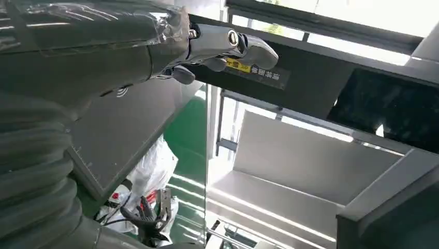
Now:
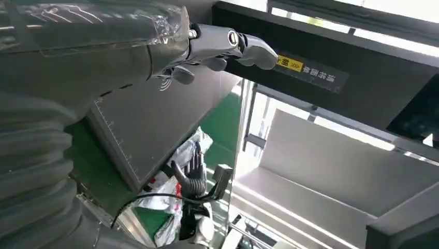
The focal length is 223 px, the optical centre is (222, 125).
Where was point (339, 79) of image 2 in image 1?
[283, 76]
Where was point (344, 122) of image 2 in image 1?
[308, 120]
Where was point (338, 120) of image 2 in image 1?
[303, 118]
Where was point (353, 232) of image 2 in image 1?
[326, 223]
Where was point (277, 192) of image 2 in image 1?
[252, 193]
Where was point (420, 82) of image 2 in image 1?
[345, 76]
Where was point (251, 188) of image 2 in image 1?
[227, 191]
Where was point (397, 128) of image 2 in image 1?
[335, 117]
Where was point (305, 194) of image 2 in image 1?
[279, 192]
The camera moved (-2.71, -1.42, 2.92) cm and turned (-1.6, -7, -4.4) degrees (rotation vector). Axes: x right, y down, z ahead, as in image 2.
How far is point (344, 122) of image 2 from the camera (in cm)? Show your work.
Match in image 1: (308, 120)
Lens distortion: small
Without the rotation = (308, 120) rotated by (1.6, 7, 4.4) degrees = (341, 121)
Disparity in x = 341 - 344 = -3 px, too small to triangulate
Depth ≈ 271.9 cm
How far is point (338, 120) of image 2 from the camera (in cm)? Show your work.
Match in image 1: (303, 118)
Lens distortion: small
Without the rotation = (303, 118) rotated by (1.6, 7, 4.4) degrees = (336, 119)
Disparity in x = 336 - 338 = -2 px, too small to triangulate
Depth ≈ 275.5 cm
